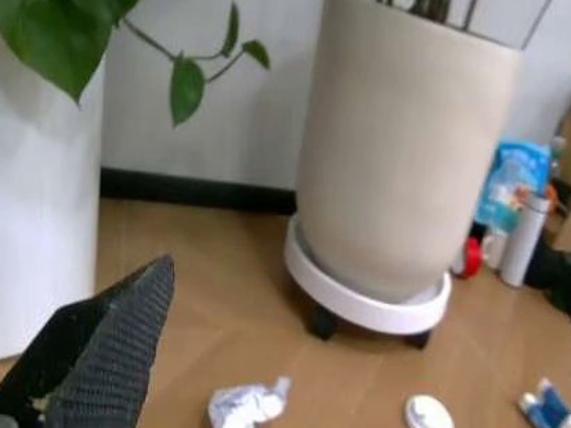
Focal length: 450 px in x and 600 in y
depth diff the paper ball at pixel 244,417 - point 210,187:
-605mm
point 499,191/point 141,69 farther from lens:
point 499,191
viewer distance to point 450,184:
807mm
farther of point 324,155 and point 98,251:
point 98,251
